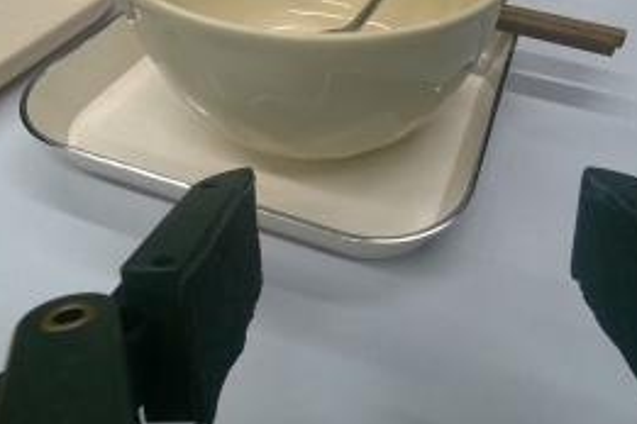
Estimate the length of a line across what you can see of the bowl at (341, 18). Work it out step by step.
Physical size ≈ 9.5 cm
Edge pixels: (128, 18), (496, 18)
Size in the image = 496 - 128 = 368 px
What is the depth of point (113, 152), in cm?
18.2
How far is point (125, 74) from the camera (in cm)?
21.2
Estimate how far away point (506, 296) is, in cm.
15.6
